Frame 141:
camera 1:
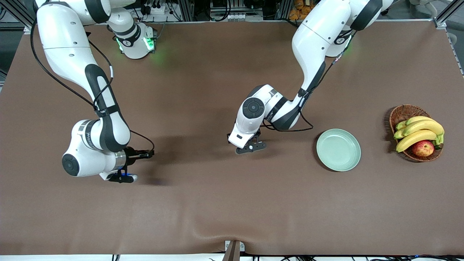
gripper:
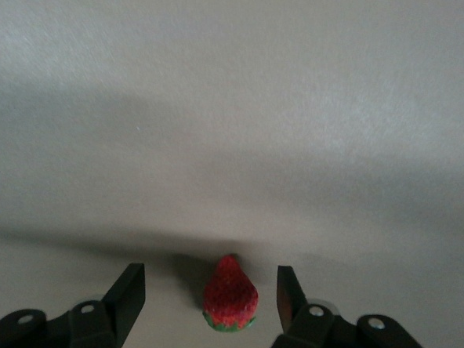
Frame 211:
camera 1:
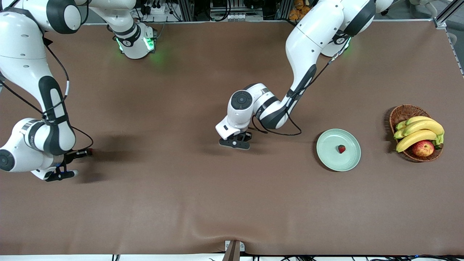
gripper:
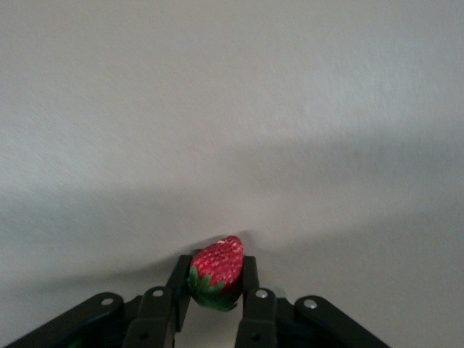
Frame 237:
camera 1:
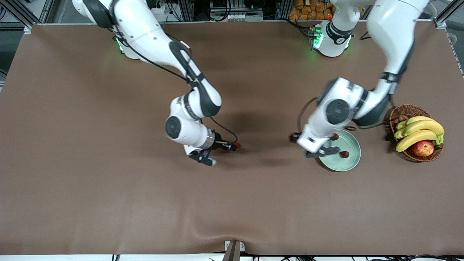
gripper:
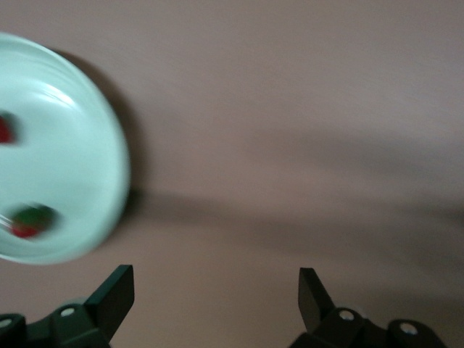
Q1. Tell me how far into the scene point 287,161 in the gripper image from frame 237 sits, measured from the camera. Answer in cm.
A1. 25.7

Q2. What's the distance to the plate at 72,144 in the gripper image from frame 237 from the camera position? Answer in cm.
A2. 25.6

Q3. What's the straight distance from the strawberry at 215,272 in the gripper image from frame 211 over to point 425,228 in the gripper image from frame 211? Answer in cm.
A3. 13.0

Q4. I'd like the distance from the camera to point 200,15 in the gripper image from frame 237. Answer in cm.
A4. 23.2

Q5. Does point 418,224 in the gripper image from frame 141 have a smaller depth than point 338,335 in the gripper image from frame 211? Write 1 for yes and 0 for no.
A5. 0

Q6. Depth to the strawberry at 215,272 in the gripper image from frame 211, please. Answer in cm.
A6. 13.5

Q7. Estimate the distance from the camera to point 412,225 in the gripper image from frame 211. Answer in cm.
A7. 16.8

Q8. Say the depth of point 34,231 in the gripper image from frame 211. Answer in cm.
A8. 15.6

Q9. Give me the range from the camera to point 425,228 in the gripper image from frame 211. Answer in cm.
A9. 16.9

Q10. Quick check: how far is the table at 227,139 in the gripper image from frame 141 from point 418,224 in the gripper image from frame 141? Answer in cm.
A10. 12.8

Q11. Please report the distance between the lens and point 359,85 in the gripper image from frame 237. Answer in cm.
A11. 23.9

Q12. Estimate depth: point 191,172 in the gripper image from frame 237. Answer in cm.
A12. 26.3

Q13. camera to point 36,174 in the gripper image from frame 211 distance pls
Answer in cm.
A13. 15.5

